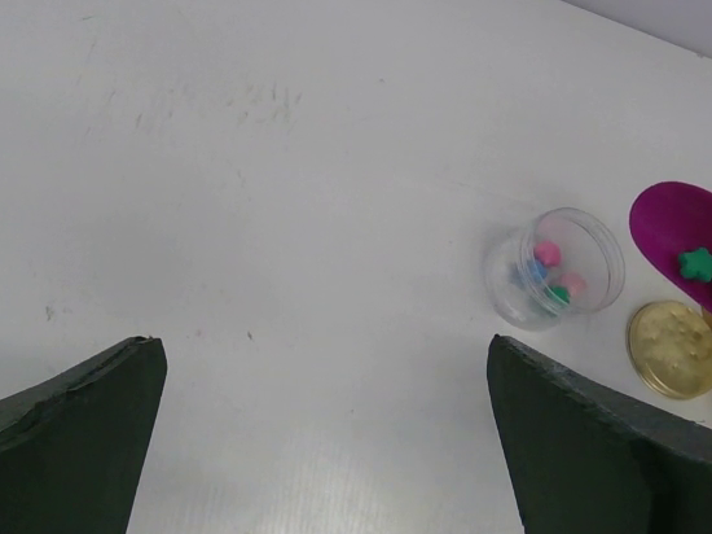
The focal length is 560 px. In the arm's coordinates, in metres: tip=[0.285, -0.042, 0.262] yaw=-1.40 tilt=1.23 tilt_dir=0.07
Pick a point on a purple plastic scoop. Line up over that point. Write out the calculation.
Purple plastic scoop: pixel (685, 219)
Going straight down, the gripper lands at: (232, 427)
Gap right in the picture ≈ 0.274 m
Gap up in the picture ≈ 0.127 m
Picture right, in the arm's axes = (cos(yaw), sin(yaw)) = (cos(-1.40), sin(-1.40)) = (0.170, -0.985)
Picture up, in the arm's axes = (-sin(yaw), cos(yaw)) = (0.985, 0.170)
Move = gap right × picture right + gap up × picture up = 0.274 × (0.170, -0.985) + 0.127 × (0.985, 0.170) = (0.172, -0.248) m
New position = tip + move = (0.285, -0.042) + (0.172, -0.248) = (0.457, -0.290) m
Distance to move = √(0.172² + (-0.248)²) = 0.302 m
Already lined up (within 0.02 m)? 0.302 ≥ 0.02, so no
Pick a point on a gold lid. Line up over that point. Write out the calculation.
Gold lid: pixel (673, 342)
Going straight down, the gripper lands at: (232, 427)
Gap right in the picture ≈ 0.360 m
Gap up in the picture ≈ 0.075 m
Picture right, in the arm's axes = (cos(yaw), sin(yaw)) = (cos(-1.40), sin(-1.40)) = (0.170, -0.985)
Picture up, in the arm's axes = (-sin(yaw), cos(yaw)) = (0.985, 0.170)
Move = gap right × picture right + gap up × picture up = 0.360 × (0.170, -0.985) + 0.075 × (0.985, 0.170) = (0.135, -0.342) m
New position = tip + move = (0.285, -0.042) + (0.135, -0.342) = (0.420, -0.384) m
Distance to move = √(0.135² + (-0.342)²) = 0.368 m
Already lined up (within 0.02 m)? 0.368 ≥ 0.02, so no
